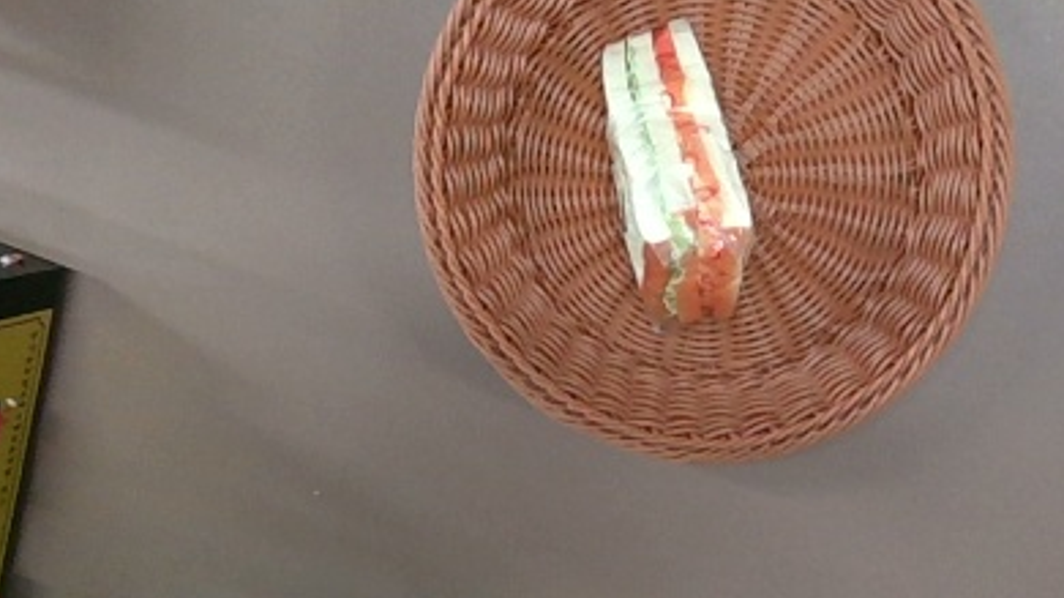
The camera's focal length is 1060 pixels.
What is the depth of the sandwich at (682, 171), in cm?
46.9
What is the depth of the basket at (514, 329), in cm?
51.7
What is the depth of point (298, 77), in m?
0.577
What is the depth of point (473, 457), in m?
0.620
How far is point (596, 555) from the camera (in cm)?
62.8
